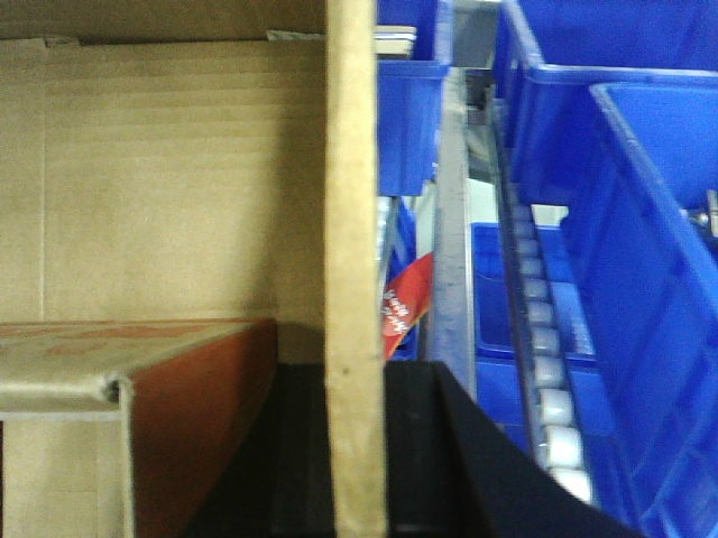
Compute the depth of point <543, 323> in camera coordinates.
53.7 cm.
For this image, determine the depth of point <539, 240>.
64.3 cm.
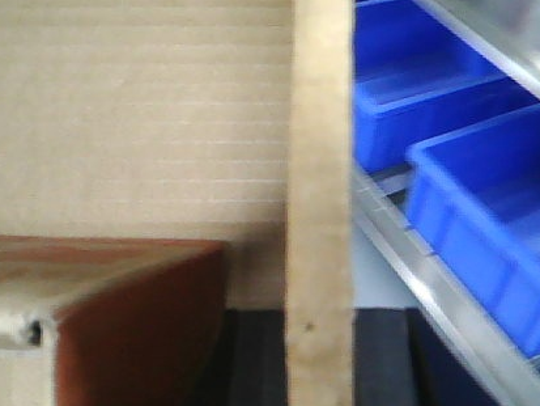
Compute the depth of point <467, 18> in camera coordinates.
70.3 cm.
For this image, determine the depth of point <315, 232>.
7.5 cm.
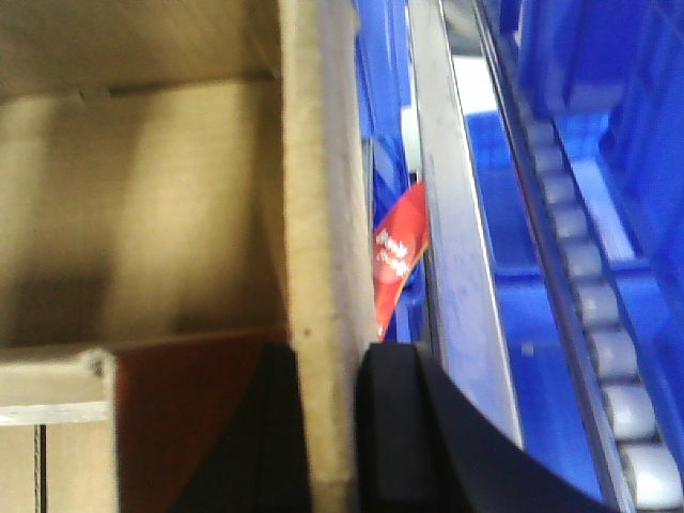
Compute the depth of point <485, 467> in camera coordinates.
6.8 cm.
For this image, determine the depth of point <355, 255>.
12.2 cm.
